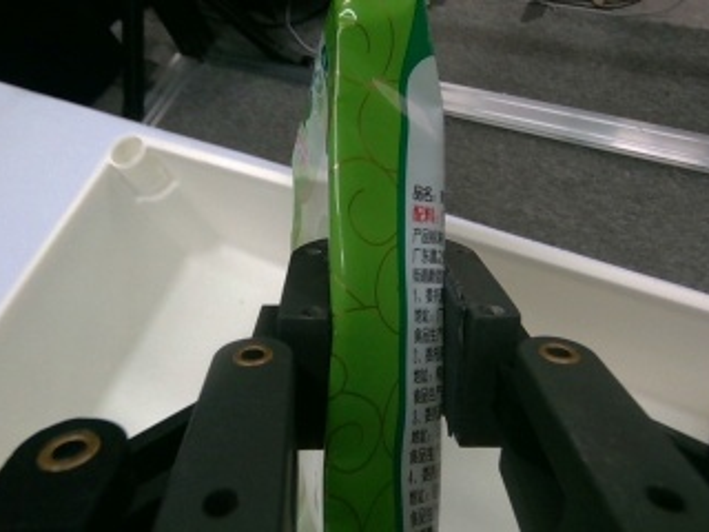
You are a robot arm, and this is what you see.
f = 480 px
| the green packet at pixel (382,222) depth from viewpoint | 0.08 m |
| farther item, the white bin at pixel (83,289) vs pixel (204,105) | Pixel (204,105) |
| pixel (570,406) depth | 0.06 m |
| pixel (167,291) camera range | 0.27 m |
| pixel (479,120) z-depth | 1.14 m |
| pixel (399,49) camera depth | 0.08 m |
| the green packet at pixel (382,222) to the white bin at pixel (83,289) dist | 0.19 m |
